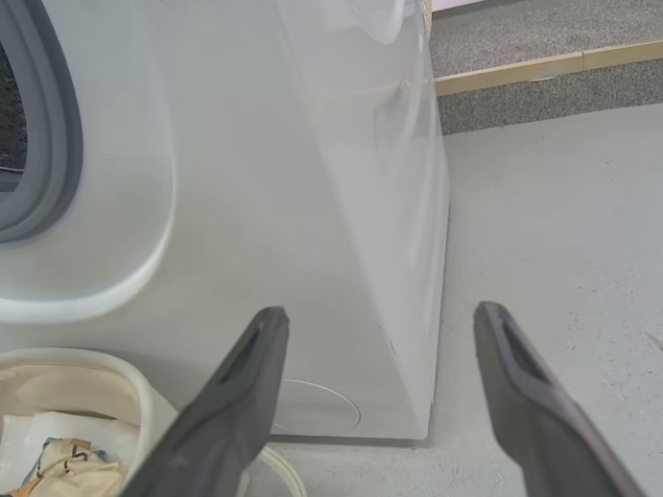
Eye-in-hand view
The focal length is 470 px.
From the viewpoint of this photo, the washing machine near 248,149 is 250 millimeters away.
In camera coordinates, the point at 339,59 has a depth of 269 millimeters.
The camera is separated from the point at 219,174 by 266 millimeters.
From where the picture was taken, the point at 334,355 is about 369 millimeters away.
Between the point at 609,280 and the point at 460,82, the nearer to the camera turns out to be the point at 609,280.
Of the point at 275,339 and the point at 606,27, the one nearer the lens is the point at 275,339.
